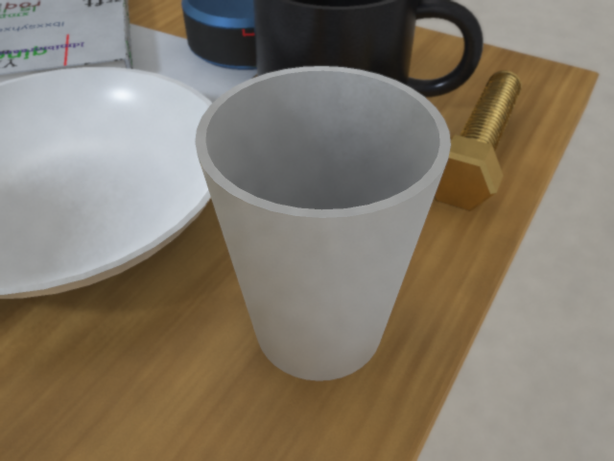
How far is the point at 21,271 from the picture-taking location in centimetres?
24.7

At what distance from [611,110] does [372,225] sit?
2084mm

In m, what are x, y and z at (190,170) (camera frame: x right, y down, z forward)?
(-0.058, -0.030, 0.284)

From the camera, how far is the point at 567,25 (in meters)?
2.369

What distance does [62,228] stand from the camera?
26.7 centimetres

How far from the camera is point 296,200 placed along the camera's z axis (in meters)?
0.221

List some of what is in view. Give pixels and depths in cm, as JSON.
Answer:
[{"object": "bowl", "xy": [93, 174], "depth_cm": 29.5}]

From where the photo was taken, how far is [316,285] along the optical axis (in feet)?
0.540

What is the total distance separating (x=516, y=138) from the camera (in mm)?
324

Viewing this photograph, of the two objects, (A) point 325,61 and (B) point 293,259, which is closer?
(B) point 293,259

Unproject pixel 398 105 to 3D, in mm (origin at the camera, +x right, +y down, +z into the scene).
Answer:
(30, -41, 185)

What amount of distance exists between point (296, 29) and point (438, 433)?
102.6 cm

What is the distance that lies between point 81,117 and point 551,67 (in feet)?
0.974

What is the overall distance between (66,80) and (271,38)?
117 millimetres

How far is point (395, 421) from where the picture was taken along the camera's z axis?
20.5 cm

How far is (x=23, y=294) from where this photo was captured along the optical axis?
0.678ft

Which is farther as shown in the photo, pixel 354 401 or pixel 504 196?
pixel 504 196

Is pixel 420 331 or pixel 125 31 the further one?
pixel 125 31
